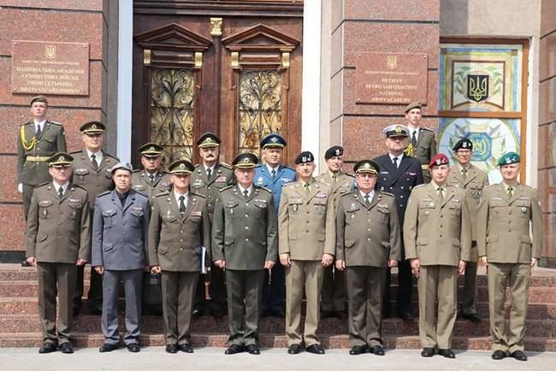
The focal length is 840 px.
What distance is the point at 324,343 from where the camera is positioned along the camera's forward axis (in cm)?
790

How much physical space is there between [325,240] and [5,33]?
15.2 ft

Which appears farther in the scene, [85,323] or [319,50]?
[319,50]

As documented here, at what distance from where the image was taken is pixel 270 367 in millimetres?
7027

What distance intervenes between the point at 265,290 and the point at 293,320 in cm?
61

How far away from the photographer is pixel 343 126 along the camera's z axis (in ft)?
32.9

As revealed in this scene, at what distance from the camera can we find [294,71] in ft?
36.7

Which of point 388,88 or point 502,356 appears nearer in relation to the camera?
point 502,356

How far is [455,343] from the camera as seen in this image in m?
7.95

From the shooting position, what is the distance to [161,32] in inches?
433

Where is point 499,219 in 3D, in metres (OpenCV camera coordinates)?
(2.06, 0.31, 7.83)

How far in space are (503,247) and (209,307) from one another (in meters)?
2.83

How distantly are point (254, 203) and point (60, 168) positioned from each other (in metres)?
1.81

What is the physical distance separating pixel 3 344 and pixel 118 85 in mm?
4089

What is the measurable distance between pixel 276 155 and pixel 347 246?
1.26m

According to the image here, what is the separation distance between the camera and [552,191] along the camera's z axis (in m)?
10.6

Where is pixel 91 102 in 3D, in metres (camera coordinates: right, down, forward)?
(-2.18, -0.97, 9.83)

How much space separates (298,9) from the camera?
36.6ft

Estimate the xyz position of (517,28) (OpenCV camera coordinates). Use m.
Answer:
(3.12, -2.05, 11.01)

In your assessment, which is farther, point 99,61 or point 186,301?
point 99,61

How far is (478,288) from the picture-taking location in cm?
872
